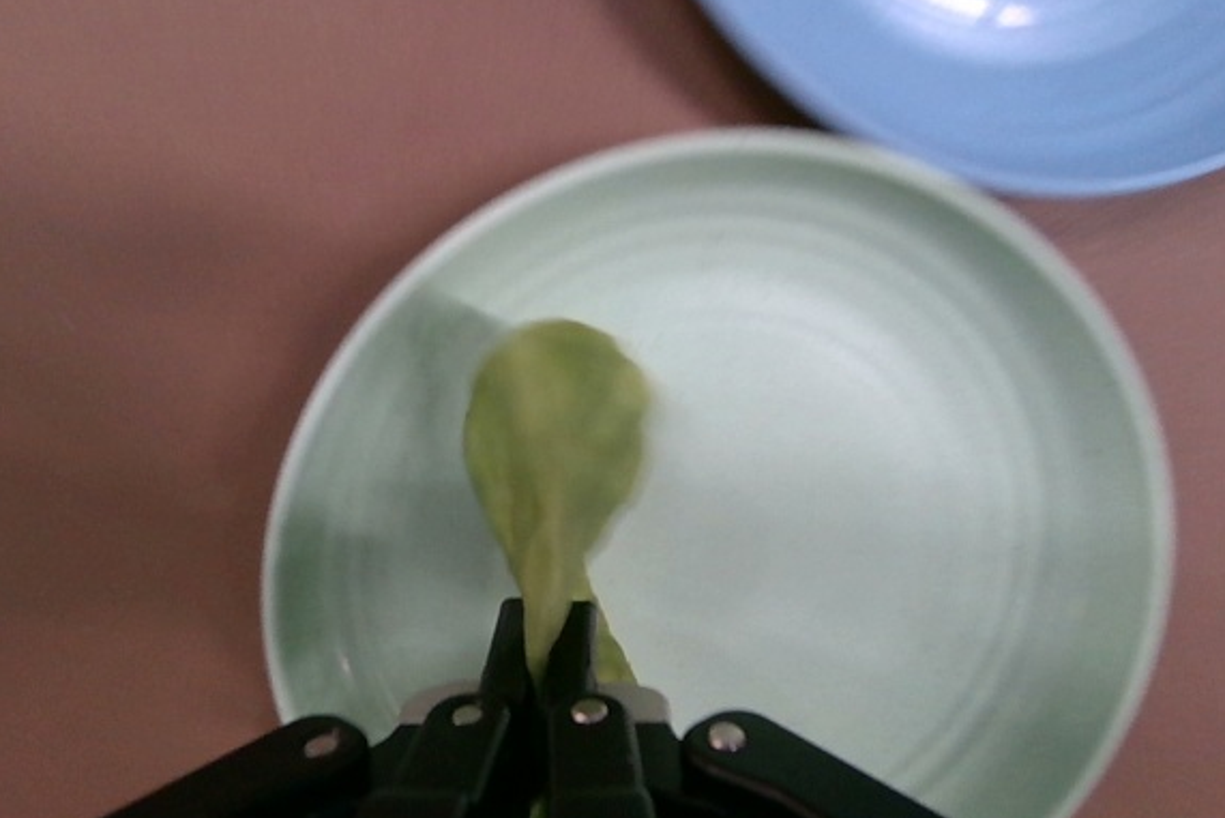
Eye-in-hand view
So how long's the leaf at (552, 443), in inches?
About 2.6 inches.

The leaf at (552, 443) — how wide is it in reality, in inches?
Something like 1.1 inches.

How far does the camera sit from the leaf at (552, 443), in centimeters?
15.4 centimeters.

